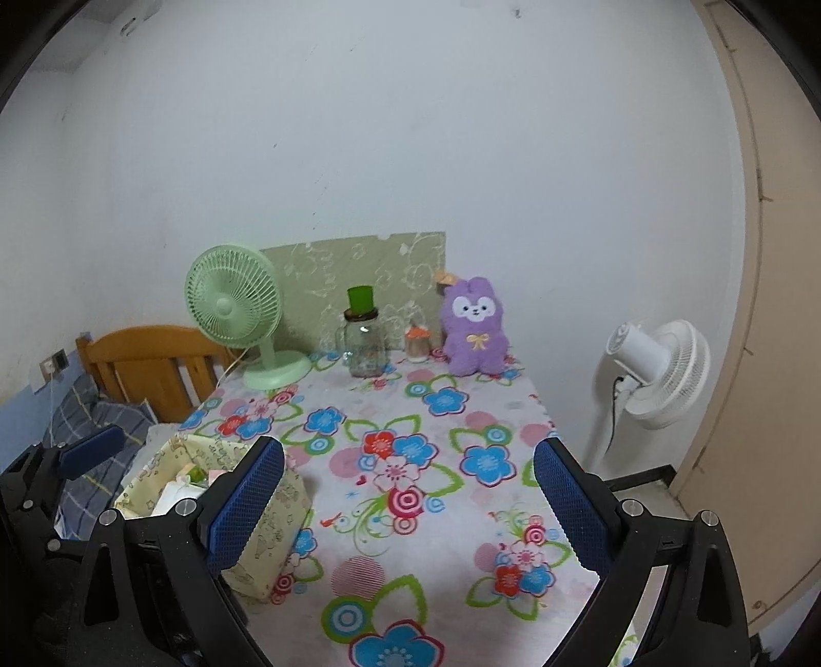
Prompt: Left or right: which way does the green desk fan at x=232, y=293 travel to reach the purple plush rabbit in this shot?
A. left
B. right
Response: B

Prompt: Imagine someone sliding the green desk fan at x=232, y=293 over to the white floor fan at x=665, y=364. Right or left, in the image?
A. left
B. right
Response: B

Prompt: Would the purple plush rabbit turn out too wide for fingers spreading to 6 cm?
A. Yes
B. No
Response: A

